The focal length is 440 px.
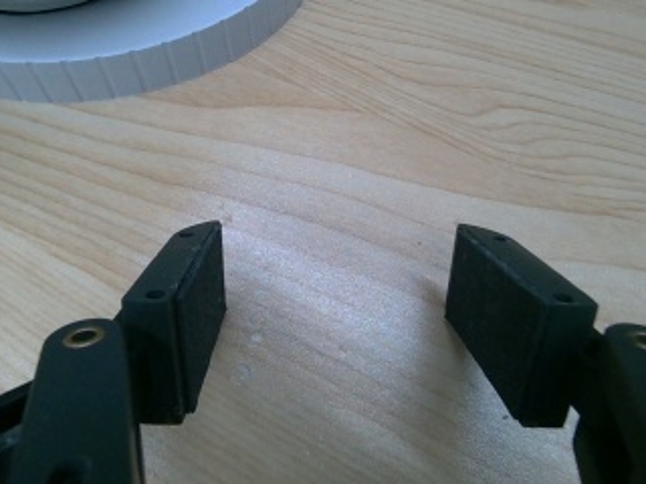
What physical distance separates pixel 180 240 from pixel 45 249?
0.178ft

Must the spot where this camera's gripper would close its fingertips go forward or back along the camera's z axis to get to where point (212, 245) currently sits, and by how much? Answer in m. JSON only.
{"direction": "back", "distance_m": 0.027}

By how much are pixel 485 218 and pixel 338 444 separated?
0.234ft

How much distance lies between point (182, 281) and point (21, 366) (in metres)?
0.059

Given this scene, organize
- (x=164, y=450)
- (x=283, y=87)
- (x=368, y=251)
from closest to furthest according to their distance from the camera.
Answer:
(x=164, y=450) < (x=368, y=251) < (x=283, y=87)

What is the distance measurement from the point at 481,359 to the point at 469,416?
0.021 meters

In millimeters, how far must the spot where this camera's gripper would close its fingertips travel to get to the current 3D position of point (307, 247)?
10

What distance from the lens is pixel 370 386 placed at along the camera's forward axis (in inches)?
3.93

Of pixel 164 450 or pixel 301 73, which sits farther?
pixel 301 73

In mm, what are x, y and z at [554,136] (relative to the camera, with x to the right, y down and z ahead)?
(72, -33, 140)

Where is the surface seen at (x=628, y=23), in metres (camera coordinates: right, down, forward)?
(0.115, -0.083, 0.170)

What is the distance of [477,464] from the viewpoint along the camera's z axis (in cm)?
9.3

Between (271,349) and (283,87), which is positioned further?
(283,87)

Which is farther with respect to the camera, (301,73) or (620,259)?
(301,73)

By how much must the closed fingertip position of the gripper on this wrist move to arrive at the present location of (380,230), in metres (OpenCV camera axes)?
(0.012, -0.009, 0.007)

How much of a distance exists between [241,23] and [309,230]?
0.077 m

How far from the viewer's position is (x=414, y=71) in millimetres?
152

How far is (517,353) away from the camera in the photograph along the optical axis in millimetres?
73

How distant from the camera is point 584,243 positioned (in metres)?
0.121

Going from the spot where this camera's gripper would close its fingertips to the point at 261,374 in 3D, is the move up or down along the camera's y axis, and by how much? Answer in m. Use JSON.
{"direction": "down", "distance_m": 0.024}

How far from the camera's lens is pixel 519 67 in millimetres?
155

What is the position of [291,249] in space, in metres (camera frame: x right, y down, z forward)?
(-0.008, 0.002, 0.116)

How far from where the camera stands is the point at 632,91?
15.1 centimetres

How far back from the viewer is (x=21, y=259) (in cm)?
11.0

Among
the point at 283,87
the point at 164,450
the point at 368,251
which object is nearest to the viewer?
the point at 164,450

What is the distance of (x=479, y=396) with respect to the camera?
10.0 cm

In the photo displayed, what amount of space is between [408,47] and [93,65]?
4.14 inches
